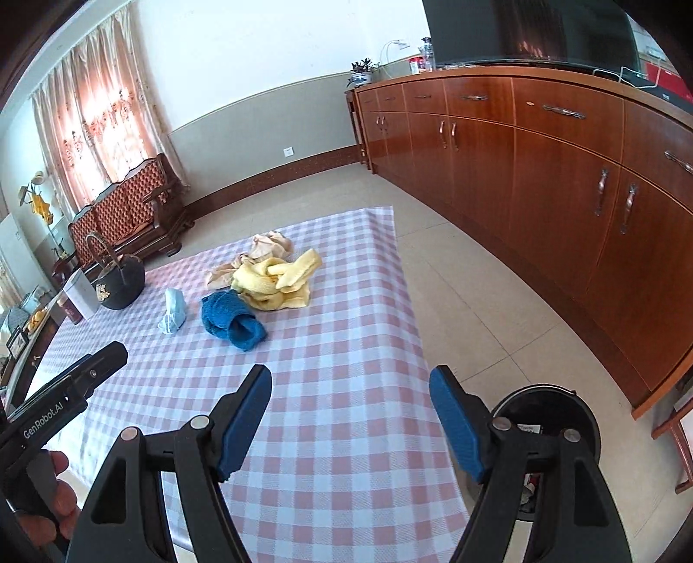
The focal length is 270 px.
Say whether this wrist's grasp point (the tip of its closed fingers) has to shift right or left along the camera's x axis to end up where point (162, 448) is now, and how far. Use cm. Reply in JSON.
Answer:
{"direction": "left", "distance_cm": 6.1}

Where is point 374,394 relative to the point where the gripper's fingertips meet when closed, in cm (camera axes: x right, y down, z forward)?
(2.0, 4.3, 8.1)

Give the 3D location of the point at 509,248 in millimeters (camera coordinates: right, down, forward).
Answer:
(616, -192, 878)

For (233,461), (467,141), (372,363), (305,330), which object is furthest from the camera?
(467,141)

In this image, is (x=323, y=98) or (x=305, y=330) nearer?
(x=305, y=330)

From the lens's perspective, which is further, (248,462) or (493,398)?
(493,398)

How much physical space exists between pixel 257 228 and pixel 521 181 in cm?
159.0

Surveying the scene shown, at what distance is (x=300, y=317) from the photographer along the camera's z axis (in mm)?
301

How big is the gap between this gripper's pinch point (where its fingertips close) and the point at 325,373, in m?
0.12

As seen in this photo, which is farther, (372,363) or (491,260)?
(491,260)

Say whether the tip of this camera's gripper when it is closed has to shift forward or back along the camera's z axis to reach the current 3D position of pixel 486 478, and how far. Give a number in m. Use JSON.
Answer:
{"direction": "back", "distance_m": 0.075}

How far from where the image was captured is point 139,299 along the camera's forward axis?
45.9 centimetres

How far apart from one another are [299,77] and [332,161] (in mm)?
949

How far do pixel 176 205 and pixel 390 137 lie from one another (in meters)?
1.96

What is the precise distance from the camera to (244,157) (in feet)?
7.05

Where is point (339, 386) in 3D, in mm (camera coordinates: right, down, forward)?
(-9, 77, 225)

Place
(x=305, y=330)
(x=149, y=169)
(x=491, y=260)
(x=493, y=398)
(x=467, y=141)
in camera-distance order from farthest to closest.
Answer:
(x=149, y=169), (x=491, y=260), (x=467, y=141), (x=493, y=398), (x=305, y=330)

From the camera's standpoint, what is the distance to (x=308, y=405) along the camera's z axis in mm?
216

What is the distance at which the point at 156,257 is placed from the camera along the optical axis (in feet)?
6.27

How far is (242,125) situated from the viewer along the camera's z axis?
6.362ft

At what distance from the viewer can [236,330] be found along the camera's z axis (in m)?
0.28

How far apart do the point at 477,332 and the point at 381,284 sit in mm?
589

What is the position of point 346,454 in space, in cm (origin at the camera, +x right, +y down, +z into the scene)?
(-0.2, 11.8, 17.7)

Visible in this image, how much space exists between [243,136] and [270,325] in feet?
8.14

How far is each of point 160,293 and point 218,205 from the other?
2335 millimetres

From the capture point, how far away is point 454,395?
88 millimetres

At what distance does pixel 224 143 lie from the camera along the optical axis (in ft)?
6.55
